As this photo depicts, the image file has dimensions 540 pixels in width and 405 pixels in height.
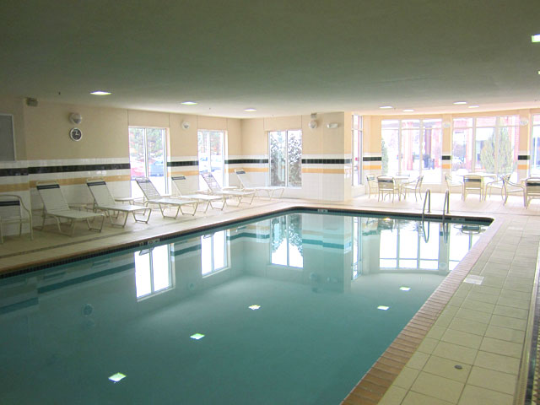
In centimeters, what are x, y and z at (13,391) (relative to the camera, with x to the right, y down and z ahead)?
(-180, 133, 299)

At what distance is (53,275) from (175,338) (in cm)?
273

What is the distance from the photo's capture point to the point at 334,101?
29.5 ft

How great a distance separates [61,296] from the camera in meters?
5.03

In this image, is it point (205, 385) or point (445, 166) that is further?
point (445, 166)

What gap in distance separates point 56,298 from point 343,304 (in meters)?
3.30

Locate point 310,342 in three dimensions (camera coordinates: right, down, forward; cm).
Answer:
(36, 122, 372)

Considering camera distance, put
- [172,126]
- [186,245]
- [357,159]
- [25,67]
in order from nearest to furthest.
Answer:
[25,67]
[186,245]
[172,126]
[357,159]

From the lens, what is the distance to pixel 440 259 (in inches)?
246

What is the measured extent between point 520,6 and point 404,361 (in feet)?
8.42

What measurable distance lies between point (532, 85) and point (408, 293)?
4574 millimetres

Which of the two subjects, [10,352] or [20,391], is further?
[10,352]

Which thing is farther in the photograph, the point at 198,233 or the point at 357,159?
the point at 357,159

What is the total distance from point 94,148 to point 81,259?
12.7 feet

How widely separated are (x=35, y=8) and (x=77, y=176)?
21.9 ft

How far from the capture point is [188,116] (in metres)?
11.7

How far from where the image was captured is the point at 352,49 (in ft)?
13.7

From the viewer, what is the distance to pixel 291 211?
1062cm

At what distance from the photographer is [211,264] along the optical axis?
6.29 meters

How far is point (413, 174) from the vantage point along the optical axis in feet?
46.4

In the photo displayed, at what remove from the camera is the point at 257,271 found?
5.98m

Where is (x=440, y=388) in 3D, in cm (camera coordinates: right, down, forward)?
(105, 115, 263)

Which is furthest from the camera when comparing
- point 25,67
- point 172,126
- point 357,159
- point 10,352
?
point 357,159
